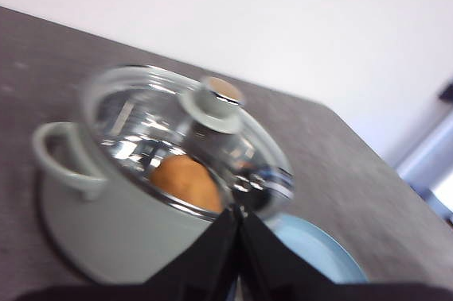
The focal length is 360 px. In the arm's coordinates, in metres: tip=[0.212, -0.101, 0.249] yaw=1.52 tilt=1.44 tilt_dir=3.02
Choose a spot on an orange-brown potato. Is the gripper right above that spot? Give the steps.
Orange-brown potato: pixel (185, 181)
Going straight down, the gripper lands: below the picture
Error right in the picture ≈ 0.012 m
Error up in the picture ≈ 0.193 m
Picture right, in the arm's axes = (cos(yaw), sin(yaw)) = (cos(1.52), sin(1.52)) = (0.051, 0.999)
Picture up, in the arm's axes = (-sin(yaw), cos(yaw)) = (-0.999, 0.051)
Move = error right × picture right + error up × picture up = 0.012 × (0.051, 0.999) + 0.193 × (-0.999, 0.051) = (-0.192, 0.022) m
New position = tip + move = (0.212, -0.101) + (-0.192, 0.022) = (0.020, -0.079) m
Length of the move = √((-0.192)² + 0.022²) = 0.193 m
Lined up (within 0.02 m)? 0.193 ≥ 0.02, so no
